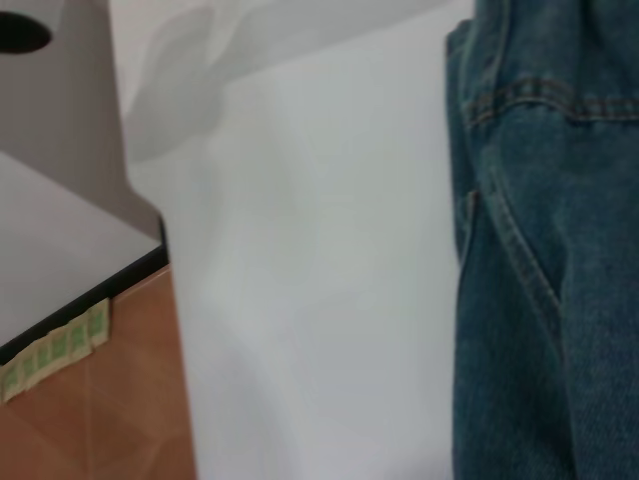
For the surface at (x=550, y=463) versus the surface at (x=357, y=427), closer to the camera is the surface at (x=550, y=463).
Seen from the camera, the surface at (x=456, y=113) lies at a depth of 28.5 cm.
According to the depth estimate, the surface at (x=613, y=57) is 26.1 cm from the camera.
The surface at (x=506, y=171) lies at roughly 25.2 cm from the camera.
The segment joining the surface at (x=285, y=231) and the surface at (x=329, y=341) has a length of 6.7 cm.
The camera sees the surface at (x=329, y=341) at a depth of 27.3 cm.
